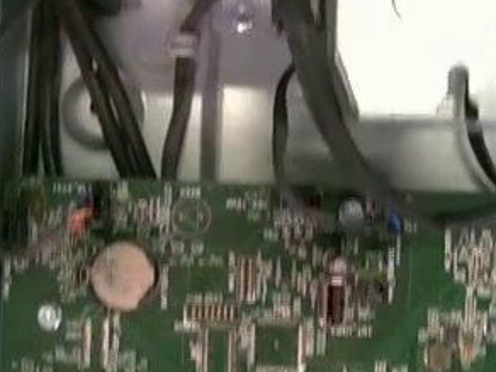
The z-distance from the camera to the round coin battery is 8.2 in.
A grasp on the round coin battery requires a jaw opening of about 0.8 in.
Going straight from the green motherboard at column 257, row 338 to the round coin battery at column 123, row 276 covers 1.8 in.
